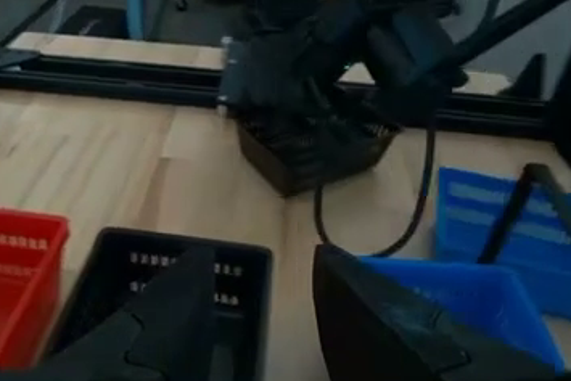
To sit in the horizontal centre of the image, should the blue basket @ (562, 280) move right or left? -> left
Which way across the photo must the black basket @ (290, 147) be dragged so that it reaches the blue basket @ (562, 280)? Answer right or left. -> right
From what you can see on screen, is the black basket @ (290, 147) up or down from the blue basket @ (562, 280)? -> up
